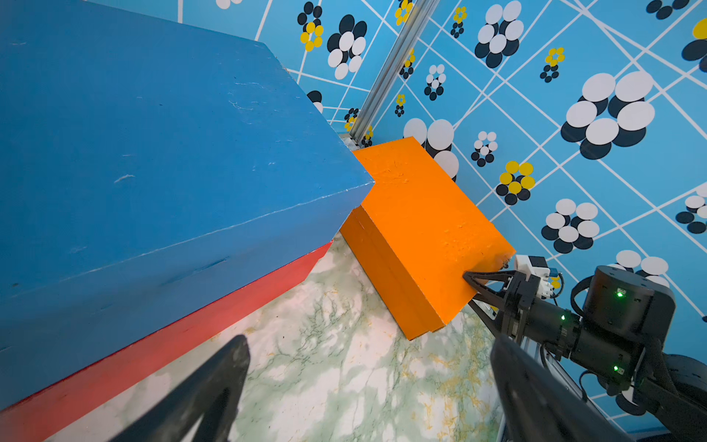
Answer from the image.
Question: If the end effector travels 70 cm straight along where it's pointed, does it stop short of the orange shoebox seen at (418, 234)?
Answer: No.

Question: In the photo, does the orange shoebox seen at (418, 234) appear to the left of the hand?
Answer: No.

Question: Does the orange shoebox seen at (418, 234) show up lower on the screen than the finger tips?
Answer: No.

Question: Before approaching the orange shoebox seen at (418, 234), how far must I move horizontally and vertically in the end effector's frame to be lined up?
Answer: 9.7 cm to the right, 15.4 cm down.

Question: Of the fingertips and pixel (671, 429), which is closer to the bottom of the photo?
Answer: Pixel (671, 429).

